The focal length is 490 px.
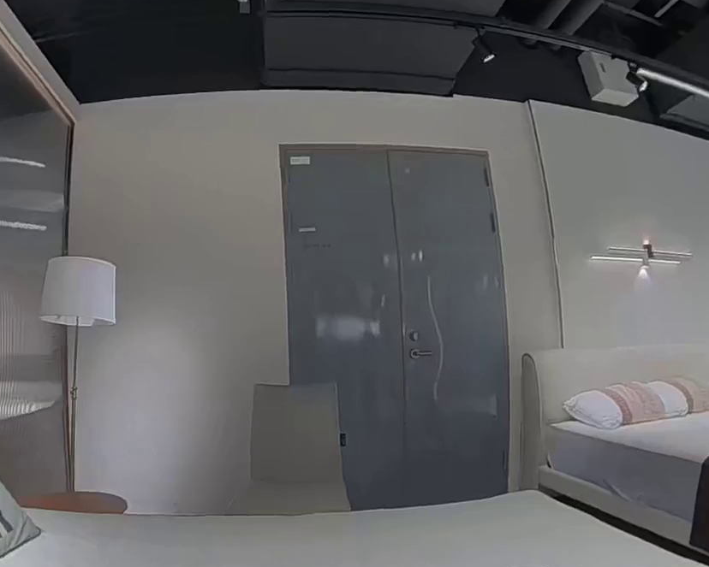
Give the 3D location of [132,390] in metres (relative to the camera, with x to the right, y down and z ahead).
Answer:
(-1.296, 0.623, 2.603)

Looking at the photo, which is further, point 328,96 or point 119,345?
point 328,96

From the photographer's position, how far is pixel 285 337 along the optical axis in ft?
9.489

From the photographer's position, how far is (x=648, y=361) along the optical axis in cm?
317.5

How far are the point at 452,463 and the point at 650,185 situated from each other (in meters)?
2.806

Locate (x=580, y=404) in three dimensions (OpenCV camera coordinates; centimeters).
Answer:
(142.2, 68.6, 279.9)

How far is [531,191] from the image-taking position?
11.227 feet

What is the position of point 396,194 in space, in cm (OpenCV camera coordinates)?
(28.4, -58.4, 320.9)

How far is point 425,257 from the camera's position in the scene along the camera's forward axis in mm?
3176

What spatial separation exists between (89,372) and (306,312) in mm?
1376

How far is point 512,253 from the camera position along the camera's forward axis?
3.307 metres

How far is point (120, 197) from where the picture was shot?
282.8cm

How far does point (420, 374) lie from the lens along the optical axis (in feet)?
10.004

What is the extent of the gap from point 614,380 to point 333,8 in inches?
112.00

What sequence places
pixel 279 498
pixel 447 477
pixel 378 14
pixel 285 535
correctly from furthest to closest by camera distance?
pixel 447 477 → pixel 378 14 → pixel 279 498 → pixel 285 535

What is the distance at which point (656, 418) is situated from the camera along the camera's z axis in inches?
103.09

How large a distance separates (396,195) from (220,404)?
5.701 ft

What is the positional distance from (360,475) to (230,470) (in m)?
0.807

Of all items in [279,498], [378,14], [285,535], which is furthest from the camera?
[378,14]

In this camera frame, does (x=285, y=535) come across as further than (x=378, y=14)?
No

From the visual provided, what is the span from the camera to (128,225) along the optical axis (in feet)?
9.199

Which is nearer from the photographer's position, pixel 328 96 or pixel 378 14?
pixel 378 14

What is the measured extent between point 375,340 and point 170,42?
253.9 centimetres
